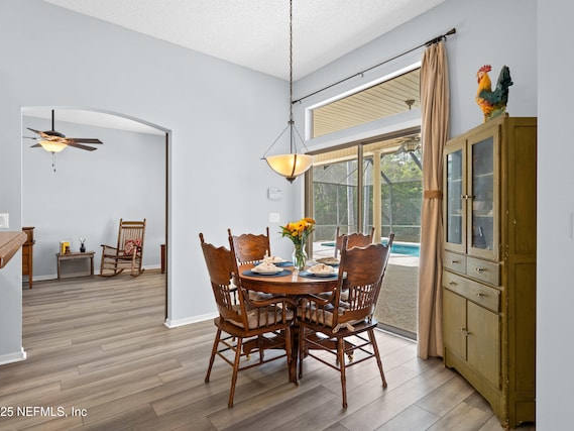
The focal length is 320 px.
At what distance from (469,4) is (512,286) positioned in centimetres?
236

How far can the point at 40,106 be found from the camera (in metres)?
3.08

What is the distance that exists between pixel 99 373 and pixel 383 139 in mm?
3482

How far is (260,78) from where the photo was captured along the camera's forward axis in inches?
177

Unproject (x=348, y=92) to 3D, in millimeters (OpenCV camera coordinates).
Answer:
(772, -1533, 3960)

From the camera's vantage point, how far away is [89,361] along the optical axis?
2828mm

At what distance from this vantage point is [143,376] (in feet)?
8.36

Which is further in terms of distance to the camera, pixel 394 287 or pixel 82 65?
pixel 394 287

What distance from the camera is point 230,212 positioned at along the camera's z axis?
423 cm

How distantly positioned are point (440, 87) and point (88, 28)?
3.45 metres

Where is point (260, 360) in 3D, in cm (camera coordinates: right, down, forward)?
(-22, 121, 269)

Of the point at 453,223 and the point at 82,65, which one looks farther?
the point at 82,65

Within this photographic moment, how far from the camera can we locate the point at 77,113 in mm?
5860

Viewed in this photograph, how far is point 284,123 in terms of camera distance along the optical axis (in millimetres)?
4747

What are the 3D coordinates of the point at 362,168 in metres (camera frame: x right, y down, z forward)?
(0.92, -0.57, 3.84)

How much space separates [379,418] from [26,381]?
2.61 meters

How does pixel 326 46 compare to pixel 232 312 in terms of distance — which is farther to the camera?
pixel 326 46

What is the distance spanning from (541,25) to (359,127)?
2347 mm

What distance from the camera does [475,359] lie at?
216 cm

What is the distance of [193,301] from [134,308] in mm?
1036

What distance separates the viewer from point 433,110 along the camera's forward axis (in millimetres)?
2854

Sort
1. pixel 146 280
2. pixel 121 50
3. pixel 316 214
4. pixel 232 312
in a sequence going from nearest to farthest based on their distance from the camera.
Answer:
pixel 232 312, pixel 121 50, pixel 316 214, pixel 146 280

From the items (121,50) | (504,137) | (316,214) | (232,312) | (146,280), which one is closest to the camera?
(504,137)
